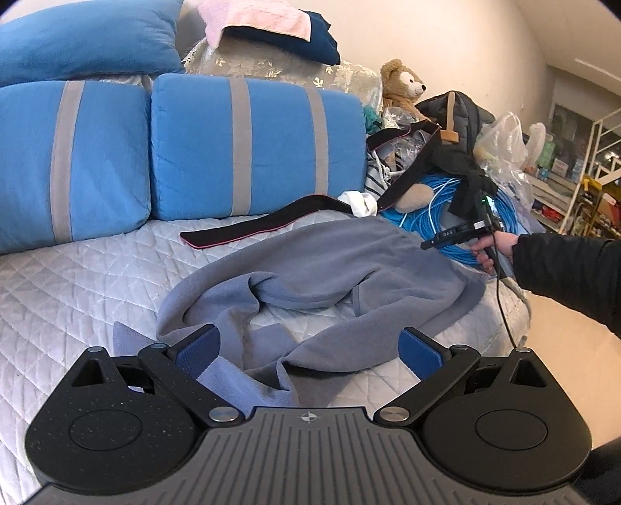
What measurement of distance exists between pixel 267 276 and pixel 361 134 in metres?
0.587

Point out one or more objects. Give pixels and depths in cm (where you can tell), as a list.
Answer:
- brown teddy bear [402,84]: 95.4 cm
- crumpled grey-blue fleece garment [330,264]: 48.7 cm
- black sleeve [571,272]
- quilted pale grey bed [78,280]: 35.7 cm

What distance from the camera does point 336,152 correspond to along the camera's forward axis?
0.733m

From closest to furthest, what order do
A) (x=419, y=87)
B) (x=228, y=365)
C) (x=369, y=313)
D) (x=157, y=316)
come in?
(x=228, y=365) < (x=157, y=316) < (x=369, y=313) < (x=419, y=87)

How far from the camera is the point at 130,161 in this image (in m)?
0.464

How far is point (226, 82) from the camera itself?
54.6 cm

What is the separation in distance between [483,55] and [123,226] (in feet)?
7.592

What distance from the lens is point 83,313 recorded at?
0.308 metres

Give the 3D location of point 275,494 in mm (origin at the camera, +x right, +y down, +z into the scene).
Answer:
(-5, 38, 36)

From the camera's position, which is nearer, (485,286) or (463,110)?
(485,286)

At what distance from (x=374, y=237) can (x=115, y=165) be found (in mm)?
562

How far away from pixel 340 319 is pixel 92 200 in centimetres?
49.1

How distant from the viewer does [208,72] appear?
577 millimetres

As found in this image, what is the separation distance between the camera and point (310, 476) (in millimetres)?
41

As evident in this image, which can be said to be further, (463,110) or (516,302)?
(463,110)

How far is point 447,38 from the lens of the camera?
1123 mm

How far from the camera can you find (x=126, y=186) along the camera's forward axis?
46.3 centimetres

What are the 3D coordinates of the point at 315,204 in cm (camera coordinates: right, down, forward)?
(1.9, -13.8, 69.1)
